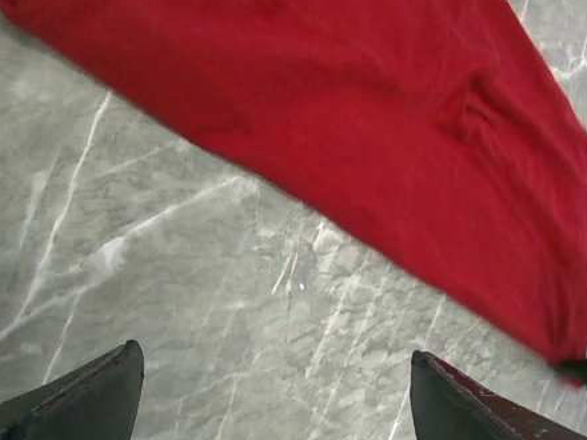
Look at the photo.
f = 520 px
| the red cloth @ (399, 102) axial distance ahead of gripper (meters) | 0.237 |
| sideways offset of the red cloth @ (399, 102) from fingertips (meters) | 0.071 right |
